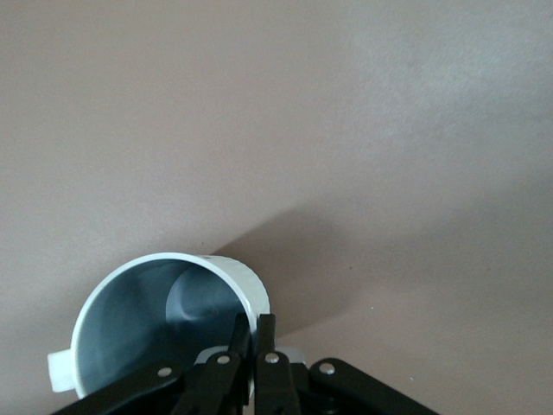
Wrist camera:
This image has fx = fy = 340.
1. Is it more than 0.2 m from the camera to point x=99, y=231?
yep
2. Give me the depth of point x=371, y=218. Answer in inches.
The z-distance from the camera to point x=371, y=218 is 9.0 in.
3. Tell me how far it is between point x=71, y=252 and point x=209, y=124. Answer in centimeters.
The Euclidean distance from point x=71, y=252 to point x=209, y=124 measures 14.9 cm.
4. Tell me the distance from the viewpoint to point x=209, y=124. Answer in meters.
In camera coordinates, point x=209, y=124 has a depth of 0.237 m.
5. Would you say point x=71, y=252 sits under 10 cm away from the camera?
nope
